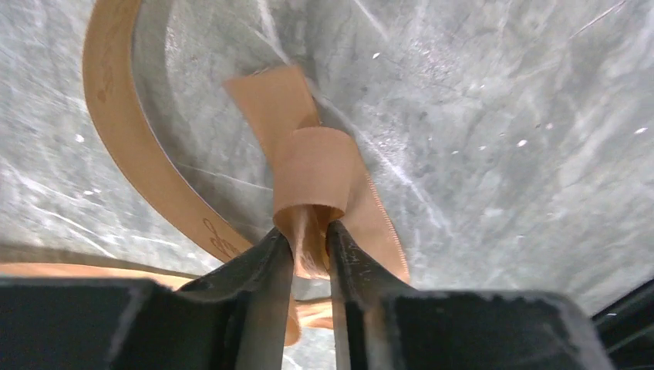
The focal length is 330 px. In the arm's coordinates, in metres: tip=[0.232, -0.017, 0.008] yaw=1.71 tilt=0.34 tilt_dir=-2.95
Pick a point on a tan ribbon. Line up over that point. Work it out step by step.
Tan ribbon: pixel (323, 188)
Where the gripper would land: (312, 226)
Error right in the picture ~ 0.005 m
Error up in the picture ~ 0.030 m
Picture right, in the arm's axes = (cos(yaw), sin(yaw)) = (cos(1.71), sin(1.71)) = (-0.139, 0.990)
Picture up, in the arm's axes = (-sin(yaw), cos(yaw)) = (-0.990, -0.139)
Move = error right * picture right + error up * picture up = 0.005 * (-0.139, 0.990) + 0.030 * (-0.990, -0.139) = (-0.030, 0.001) m
New position = tip + move = (0.232, -0.017) + (-0.030, 0.001) = (0.202, -0.016) m
Distance to move = sqrt((-0.030)**2 + 0.001**2) = 0.030 m
Already lined up (within 0.02 m)? 0.030 >= 0.02, so no
